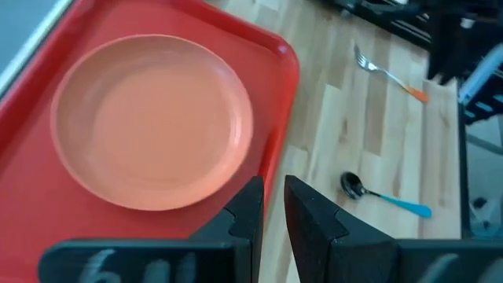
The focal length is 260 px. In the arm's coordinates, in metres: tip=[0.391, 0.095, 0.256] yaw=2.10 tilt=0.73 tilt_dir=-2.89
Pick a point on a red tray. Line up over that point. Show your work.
Red tray: pixel (51, 212)
Where the gripper would land: (214, 222)
Offset right in the image ≈ -0.199 m
Offset up in the image ≈ 0.007 m
Image right, in the arm's axes = (cos(yaw), sin(yaw)) = (cos(2.10), sin(2.10)) = (-0.505, 0.863)
Image up, in the arm's axes = (-sin(yaw), cos(yaw)) = (-0.863, -0.505)
Move = offset right · image right + offset up · image up = -0.199 · (-0.505, 0.863) + 0.007 · (-0.863, -0.505) = (0.094, -0.175) m
New position = tip + move = (0.391, 0.095) + (0.094, -0.175) = (0.485, -0.080) m
Distance to move = √(0.094² + (-0.175)²) = 0.199 m
Lined up before the move (within 0.02 m)? 0.199 ≥ 0.02, so no
